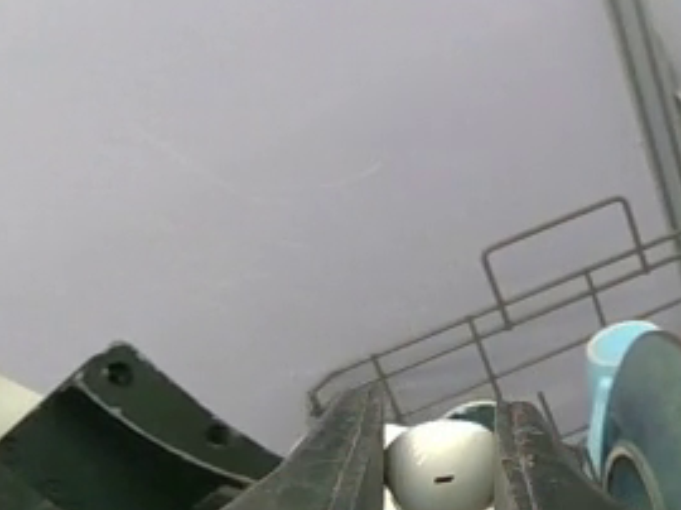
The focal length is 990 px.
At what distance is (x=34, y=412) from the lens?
0.27 m

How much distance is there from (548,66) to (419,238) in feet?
0.66

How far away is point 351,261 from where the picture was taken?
829mm

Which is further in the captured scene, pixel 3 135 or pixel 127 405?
pixel 3 135

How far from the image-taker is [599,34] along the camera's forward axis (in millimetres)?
909

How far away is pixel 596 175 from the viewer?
924 mm

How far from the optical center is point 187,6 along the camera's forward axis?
2.487 feet

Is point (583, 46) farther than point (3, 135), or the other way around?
point (583, 46)

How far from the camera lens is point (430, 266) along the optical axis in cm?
86.0

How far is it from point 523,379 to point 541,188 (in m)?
0.18

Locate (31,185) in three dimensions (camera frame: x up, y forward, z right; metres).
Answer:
(0.048, 0.727, -0.215)

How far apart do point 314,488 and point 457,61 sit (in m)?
0.78

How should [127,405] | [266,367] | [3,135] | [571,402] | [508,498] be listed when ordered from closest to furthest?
[508,498], [127,405], [3,135], [266,367], [571,402]

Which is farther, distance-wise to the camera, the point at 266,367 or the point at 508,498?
the point at 266,367

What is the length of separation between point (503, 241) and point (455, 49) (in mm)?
174

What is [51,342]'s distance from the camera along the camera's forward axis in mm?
740

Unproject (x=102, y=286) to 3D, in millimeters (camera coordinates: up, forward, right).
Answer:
(-24, 751, -173)

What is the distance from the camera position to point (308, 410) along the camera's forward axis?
0.82m

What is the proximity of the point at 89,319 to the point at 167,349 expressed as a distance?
62 millimetres

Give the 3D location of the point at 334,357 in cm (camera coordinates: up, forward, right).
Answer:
(-8.6, 83.1, -0.4)

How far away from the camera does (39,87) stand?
2.372ft

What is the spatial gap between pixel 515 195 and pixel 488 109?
0.08 metres

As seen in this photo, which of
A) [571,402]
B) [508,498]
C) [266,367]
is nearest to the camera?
[508,498]
